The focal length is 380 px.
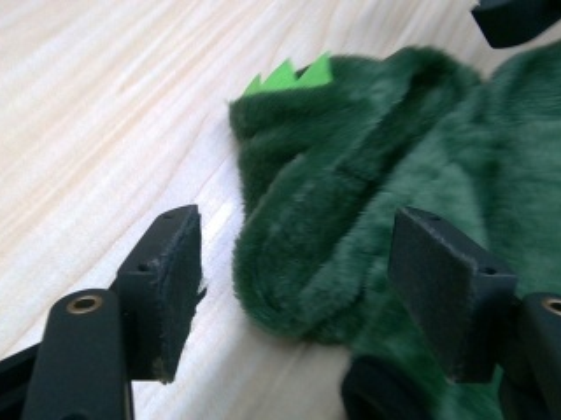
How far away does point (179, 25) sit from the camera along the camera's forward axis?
216 millimetres

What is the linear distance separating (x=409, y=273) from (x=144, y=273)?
59 mm

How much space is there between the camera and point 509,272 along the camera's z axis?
6.8cm

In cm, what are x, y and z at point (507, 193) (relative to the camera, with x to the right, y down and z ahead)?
(7.1, -0.5, 12.1)

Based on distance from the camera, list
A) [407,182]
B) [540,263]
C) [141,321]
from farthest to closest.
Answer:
1. [407,182]
2. [540,263]
3. [141,321]

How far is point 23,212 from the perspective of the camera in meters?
0.160

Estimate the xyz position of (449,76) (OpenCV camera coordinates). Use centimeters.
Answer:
(7.2, -5.7, 16.4)

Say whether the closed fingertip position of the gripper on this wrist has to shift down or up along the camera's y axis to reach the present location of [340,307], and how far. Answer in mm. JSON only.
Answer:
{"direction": "down", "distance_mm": 25}

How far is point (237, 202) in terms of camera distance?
167 mm

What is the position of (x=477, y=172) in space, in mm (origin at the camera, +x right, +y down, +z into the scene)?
(67, -13, 133)

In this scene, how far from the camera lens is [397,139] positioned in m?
0.156

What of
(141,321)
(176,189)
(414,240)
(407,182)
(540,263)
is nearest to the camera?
(141,321)

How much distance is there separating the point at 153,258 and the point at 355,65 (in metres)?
0.108

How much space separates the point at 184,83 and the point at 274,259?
116mm

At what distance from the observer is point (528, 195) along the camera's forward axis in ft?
0.381

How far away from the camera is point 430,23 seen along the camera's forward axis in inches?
8.80

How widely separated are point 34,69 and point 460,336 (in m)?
0.231

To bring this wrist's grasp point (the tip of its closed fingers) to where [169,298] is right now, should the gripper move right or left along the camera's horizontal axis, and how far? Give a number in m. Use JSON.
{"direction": "left", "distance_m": 0.026}

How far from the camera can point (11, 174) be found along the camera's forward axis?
0.554 ft

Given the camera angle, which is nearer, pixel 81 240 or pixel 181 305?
pixel 181 305

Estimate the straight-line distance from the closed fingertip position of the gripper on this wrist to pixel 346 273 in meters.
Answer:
0.025

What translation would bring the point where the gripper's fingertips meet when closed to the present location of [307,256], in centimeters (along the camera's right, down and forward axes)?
(0.5, 0.9, 2.1)

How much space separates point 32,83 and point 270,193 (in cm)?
15.5

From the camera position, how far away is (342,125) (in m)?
0.131

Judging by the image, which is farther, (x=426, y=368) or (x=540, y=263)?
(x=540, y=263)

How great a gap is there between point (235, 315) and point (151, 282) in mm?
83

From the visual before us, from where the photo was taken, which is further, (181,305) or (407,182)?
(407,182)
